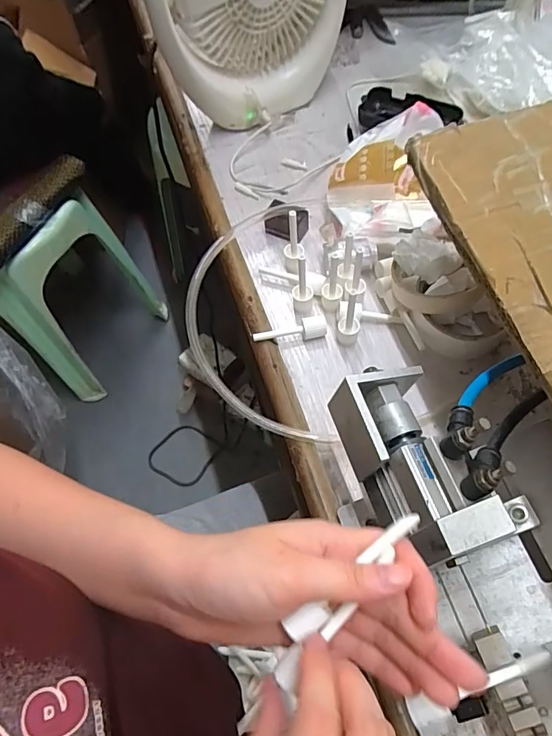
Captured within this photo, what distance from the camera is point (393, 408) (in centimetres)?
30.3

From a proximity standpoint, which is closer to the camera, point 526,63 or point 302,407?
point 302,407

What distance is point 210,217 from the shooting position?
50.2cm

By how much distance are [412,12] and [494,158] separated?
1.573 ft

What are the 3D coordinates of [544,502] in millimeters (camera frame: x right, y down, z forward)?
(175, 88, 286)

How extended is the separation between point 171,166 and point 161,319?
1.456 feet

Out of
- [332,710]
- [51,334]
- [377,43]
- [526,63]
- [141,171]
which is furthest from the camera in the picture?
[141,171]

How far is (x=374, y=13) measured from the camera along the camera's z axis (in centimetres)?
67.8

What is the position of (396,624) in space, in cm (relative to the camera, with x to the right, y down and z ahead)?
(5.8, 12.3, 21.0)

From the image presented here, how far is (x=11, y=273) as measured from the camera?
941mm

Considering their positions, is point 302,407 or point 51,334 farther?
point 51,334

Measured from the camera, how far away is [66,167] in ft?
3.119

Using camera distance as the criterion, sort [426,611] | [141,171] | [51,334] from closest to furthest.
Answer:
[426,611]
[51,334]
[141,171]

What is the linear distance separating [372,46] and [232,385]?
746 millimetres

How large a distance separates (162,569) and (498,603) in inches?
8.13

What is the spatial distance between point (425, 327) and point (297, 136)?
0.300 m

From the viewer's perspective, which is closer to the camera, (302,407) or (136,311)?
(302,407)

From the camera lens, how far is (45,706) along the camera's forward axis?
182mm

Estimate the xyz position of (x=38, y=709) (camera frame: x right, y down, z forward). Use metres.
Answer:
(-0.093, 0.134, 0.180)

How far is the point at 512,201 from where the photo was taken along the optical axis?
1.020 ft

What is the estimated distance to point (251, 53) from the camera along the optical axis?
0.542m

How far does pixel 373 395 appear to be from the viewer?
1.034 ft
